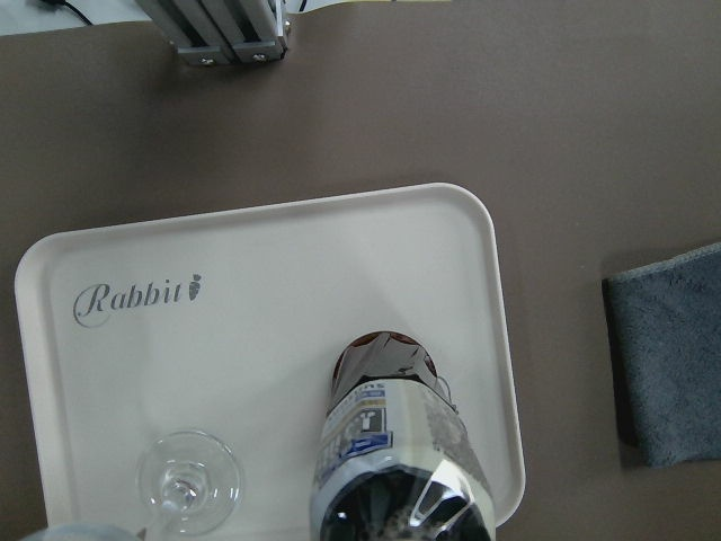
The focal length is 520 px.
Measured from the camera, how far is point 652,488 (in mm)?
333

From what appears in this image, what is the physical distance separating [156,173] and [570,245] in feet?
0.893

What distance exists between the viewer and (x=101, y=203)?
342 millimetres

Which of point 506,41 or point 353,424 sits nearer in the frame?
point 353,424

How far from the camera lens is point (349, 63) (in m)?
0.336

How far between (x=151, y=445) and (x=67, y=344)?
0.087m

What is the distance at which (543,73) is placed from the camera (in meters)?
0.332

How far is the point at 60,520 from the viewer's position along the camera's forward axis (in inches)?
13.35

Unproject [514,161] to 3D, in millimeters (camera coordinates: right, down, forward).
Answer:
(97, -68, 333)

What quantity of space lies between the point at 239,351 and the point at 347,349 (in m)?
0.072

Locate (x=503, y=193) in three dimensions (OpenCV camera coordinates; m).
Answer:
(0.090, -0.048, 0.334)

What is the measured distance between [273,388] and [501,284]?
16.2cm

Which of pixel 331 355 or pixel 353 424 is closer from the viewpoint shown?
pixel 353 424

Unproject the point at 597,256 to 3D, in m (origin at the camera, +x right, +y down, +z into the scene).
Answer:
(0.150, -0.008, 0.332)

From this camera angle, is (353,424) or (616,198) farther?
(616,198)

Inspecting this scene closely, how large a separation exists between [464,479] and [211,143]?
0.265 m

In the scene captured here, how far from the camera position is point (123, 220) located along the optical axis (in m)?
0.342

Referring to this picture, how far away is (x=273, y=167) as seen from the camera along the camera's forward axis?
33.8cm

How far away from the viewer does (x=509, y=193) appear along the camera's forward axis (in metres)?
0.333

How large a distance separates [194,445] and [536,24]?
349 mm

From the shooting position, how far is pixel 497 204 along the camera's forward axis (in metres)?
0.334
